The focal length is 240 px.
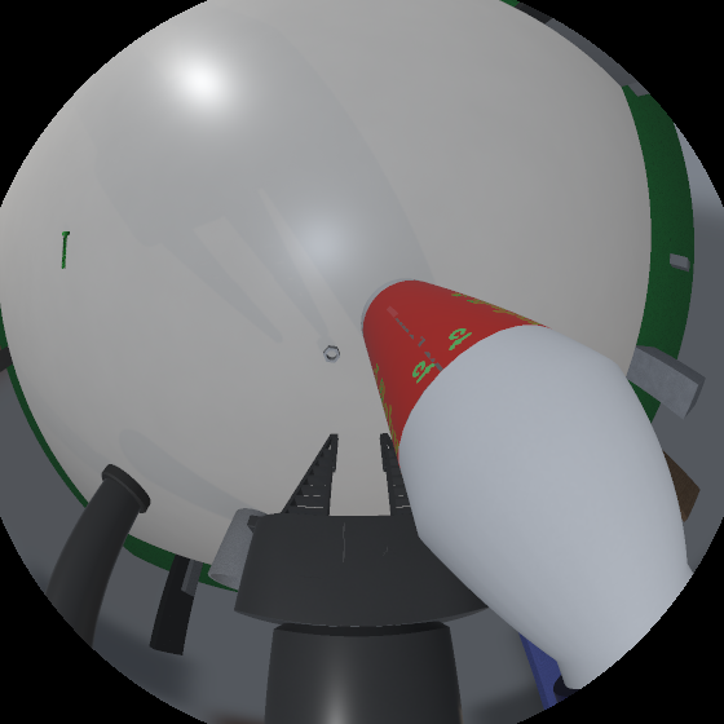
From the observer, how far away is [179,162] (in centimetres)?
9.3

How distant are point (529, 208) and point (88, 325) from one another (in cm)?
39.0

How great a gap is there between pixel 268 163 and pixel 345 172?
48 millimetres

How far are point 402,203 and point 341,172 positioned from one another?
0.041 metres

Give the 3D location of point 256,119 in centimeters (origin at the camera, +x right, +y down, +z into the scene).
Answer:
(-6.7, -15.4, 9.0)

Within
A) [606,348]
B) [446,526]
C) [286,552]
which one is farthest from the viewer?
[606,348]

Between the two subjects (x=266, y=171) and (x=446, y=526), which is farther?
(x=266, y=171)

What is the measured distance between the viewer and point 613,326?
0.563 feet

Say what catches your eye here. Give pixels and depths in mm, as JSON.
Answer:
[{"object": "bottle", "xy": [533, 481], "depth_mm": 22}, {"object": "nut", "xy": [331, 358], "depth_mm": 158}, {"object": "cup", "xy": [233, 550], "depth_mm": 167}]

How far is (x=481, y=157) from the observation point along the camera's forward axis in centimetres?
11.0

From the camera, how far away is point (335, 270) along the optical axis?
138 millimetres

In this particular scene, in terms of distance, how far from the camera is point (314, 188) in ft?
0.382

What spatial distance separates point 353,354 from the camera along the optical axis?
16.1 cm

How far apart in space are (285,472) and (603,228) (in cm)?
38.9

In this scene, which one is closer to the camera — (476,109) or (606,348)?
(476,109)

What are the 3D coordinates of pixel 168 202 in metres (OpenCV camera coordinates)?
(-0.132, -0.109, 0.104)

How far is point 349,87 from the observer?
8.5cm

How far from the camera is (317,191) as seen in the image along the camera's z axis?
11.8 cm
